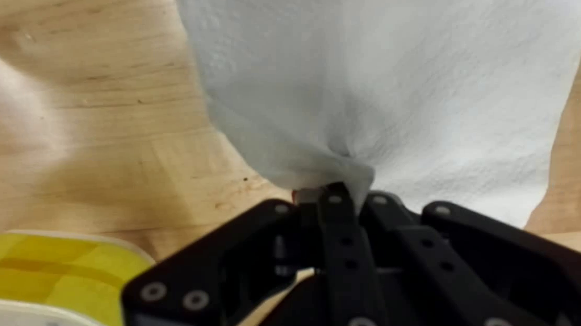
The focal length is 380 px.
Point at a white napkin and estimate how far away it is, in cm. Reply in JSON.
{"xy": [387, 63], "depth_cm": 14.7}
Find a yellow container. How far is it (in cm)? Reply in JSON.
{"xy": [50, 269], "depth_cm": 16.7}
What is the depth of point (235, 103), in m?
0.16
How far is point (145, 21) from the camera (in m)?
0.15
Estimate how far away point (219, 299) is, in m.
0.09
